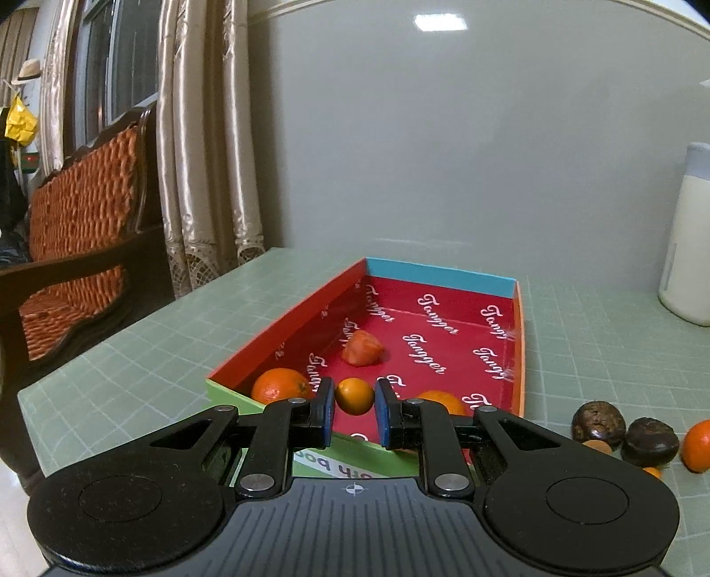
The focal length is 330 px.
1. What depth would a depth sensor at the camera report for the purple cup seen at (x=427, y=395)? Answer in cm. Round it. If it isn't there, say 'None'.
None
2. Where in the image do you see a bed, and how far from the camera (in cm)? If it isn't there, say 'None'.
None
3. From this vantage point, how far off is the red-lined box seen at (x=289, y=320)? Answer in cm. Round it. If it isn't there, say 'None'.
The red-lined box seen at (x=289, y=320) sits about 24 centimeters away.
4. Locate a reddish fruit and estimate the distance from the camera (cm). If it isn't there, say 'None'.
(x=363, y=349), 27 centimeters
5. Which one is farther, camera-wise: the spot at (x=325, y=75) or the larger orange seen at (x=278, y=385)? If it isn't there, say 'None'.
The spot at (x=325, y=75) is further.
